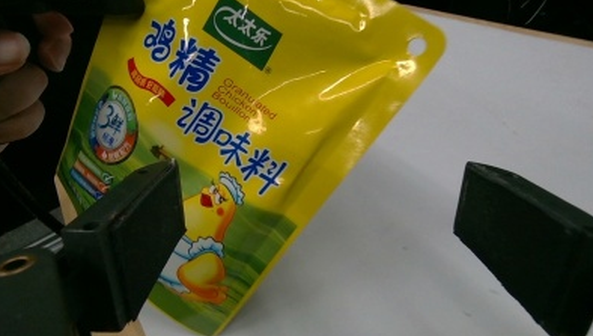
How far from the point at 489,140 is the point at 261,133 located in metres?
0.22

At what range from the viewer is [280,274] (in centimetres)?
21.8

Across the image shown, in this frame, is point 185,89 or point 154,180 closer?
point 154,180

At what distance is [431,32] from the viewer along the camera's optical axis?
0.438ft

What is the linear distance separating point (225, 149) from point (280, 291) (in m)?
0.11

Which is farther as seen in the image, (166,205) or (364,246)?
(364,246)

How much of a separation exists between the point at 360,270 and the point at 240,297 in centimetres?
8.1

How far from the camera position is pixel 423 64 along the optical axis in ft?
0.44

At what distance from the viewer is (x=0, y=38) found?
0.485ft

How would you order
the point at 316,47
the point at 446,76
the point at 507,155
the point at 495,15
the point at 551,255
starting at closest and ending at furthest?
the point at 551,255 → the point at 316,47 → the point at 507,155 → the point at 446,76 → the point at 495,15

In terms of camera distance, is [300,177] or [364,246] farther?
[364,246]

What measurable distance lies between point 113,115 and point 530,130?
31.6cm

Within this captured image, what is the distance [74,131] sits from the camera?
0.19 meters

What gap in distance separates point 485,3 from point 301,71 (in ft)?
4.89

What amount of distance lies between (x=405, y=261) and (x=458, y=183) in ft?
0.27

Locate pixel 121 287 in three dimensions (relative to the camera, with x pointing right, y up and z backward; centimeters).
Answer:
(-3.6, -2.4, -6.6)

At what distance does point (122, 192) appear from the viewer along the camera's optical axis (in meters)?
0.07

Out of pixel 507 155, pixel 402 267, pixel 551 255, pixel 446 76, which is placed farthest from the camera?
pixel 446 76

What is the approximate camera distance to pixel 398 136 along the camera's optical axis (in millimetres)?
300

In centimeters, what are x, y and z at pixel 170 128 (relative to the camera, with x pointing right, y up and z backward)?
(-6.2, 1.9, -16.0)

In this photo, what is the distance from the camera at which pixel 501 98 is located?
31.7 centimetres

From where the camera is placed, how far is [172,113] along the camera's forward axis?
0.521 feet

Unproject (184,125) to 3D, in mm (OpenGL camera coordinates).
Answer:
(-55, 21, -158)
